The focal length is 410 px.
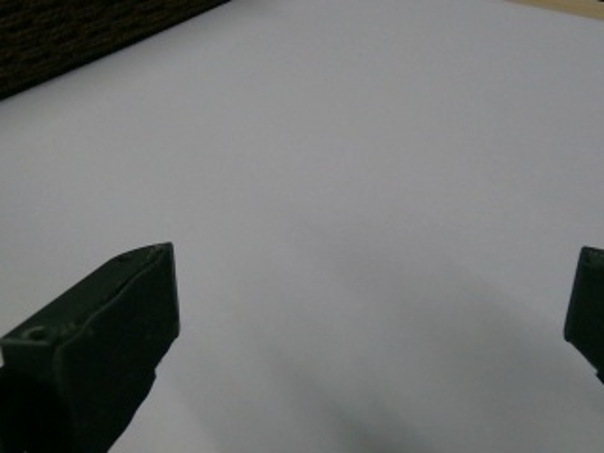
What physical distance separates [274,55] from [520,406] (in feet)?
1.014

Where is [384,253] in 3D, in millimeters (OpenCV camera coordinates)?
(40, 13, 195)

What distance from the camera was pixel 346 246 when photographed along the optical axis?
0.662ft

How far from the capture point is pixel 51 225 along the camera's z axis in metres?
0.242

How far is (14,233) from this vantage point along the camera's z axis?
0.794 feet

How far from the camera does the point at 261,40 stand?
0.367 meters

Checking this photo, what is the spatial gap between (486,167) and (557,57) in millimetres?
141

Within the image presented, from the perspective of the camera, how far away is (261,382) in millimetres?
162

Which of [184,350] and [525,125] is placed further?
[525,125]

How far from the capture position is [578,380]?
14.4 centimetres

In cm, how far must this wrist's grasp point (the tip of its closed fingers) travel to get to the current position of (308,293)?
8.0

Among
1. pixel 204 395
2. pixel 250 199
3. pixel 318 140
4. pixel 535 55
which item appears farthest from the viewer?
pixel 535 55

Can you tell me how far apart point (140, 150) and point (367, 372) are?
210mm

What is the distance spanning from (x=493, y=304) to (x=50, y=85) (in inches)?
14.90

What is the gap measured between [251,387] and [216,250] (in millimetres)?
75

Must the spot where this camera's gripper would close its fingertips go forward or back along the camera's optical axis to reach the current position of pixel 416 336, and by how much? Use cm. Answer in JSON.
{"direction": "forward", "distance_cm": 5.3}

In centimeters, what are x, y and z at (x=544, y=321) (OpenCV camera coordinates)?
(10.0, 3.9, 16.1)

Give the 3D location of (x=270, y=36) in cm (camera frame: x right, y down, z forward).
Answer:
(-2.7, -17.1, 37.1)

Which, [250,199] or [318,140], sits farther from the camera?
[318,140]

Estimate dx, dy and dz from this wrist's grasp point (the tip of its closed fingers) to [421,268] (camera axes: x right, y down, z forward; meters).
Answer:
(0.039, 0.013, 0.075)

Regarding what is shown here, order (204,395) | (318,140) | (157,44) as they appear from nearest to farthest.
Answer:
(204,395) < (318,140) < (157,44)

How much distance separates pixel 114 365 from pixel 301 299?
0.122 metres

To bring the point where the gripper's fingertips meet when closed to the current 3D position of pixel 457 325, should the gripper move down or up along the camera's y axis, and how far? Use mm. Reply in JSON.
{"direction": "down", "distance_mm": 35}

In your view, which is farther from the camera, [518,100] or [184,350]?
[518,100]

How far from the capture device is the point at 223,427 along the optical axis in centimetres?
15.3

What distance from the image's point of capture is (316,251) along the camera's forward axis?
0.662 feet

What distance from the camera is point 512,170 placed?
0.724 feet
